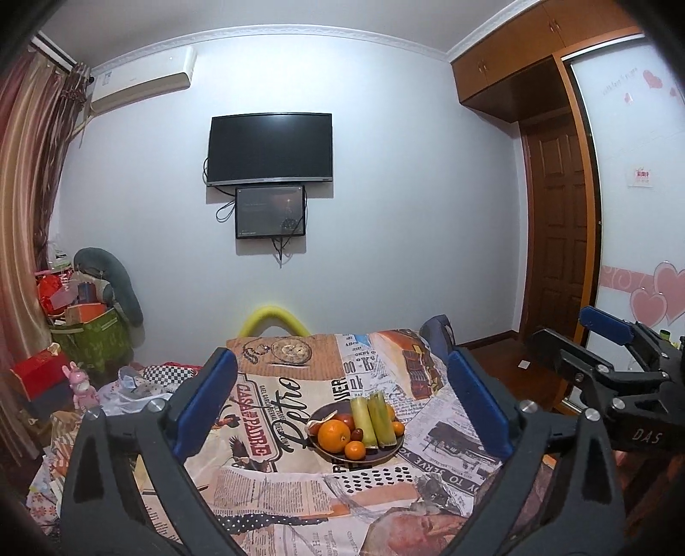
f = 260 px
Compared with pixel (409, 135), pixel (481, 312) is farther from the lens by 0.38 meters.
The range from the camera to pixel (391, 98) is 1.52 meters.
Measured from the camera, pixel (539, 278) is 1.79 meters away.
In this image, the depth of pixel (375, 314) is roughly 1.72 meters.
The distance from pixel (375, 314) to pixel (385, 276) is 0.26 meters.
